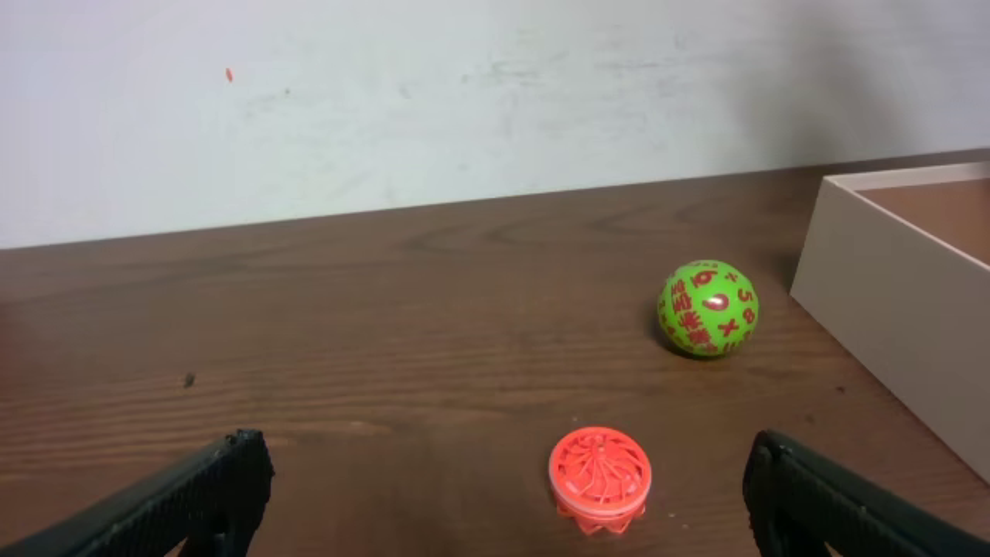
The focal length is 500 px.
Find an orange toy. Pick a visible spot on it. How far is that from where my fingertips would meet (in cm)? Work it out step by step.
Where the fingertips would meet: pixel (493, 457), depth ≈ 9.5 cm
Orange toy: pixel (599, 463), depth ≈ 26.0 cm
Forward = object depth − fingertip depth = 26.0 − 9.5 = 16.5 cm
Right of the fingertips ≈ 5.3 cm
Down from the fingertips ≈ 6.2 cm
Distance = √(forward² + right² + down²) = √(16.5² + 5.3² + 6.2²) = 18.4 cm
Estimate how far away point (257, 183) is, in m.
0.566
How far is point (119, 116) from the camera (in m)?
0.512
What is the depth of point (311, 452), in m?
0.308
